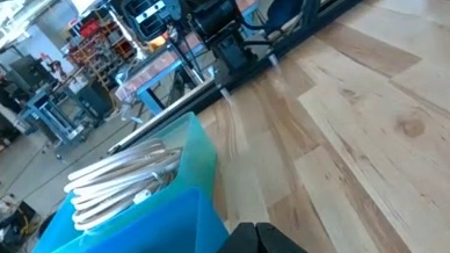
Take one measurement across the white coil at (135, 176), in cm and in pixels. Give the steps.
True size ≈ 14.4 cm
Edge pixels: (73, 204), (180, 157)
Size in pixels = √((180 - 73)² + (204 - 157)²) = 117 px
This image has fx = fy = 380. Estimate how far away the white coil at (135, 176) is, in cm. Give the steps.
Distance from the camera = focal length × true size / size in pixels = 380 × 14.4 / 117 = 46.8 cm
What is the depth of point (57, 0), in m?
4.838
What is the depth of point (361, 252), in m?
0.276
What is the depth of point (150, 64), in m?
1.842
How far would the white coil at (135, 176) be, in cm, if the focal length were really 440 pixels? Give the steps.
Distance from the camera = focal length × true size / size in pixels = 440 × 14.4 / 117 = 54.2 cm
